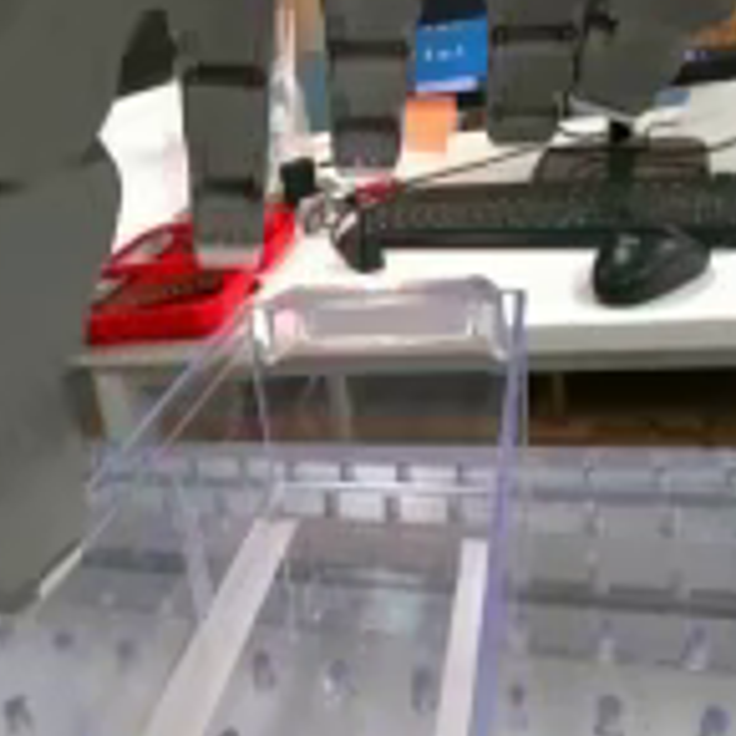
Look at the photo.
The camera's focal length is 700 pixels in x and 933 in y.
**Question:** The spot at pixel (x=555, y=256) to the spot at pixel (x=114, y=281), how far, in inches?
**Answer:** 18.5 in

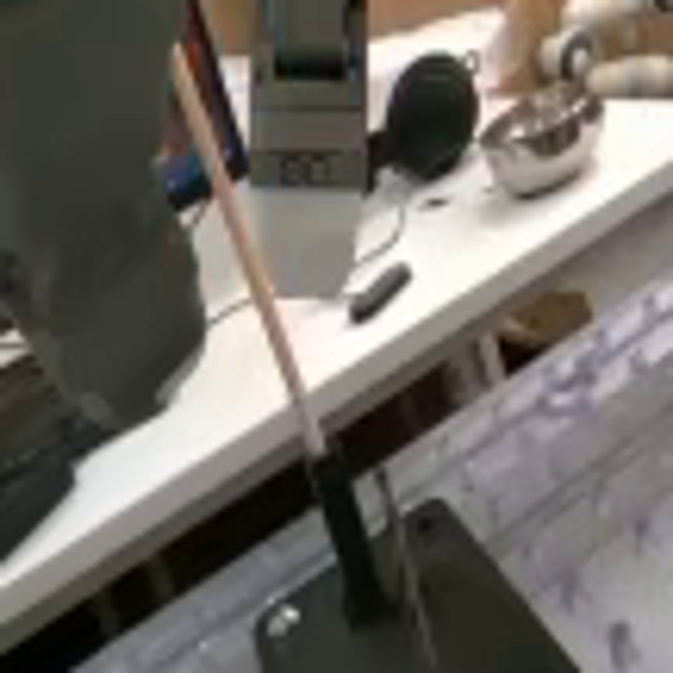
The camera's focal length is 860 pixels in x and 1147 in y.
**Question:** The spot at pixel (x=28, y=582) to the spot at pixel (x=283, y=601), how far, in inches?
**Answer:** 14.5 in

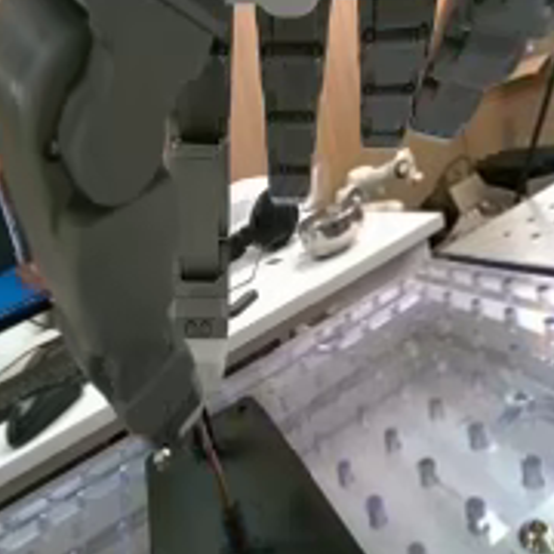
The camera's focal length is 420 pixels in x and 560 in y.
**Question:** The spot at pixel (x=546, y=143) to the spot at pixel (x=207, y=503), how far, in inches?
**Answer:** 117.3 in

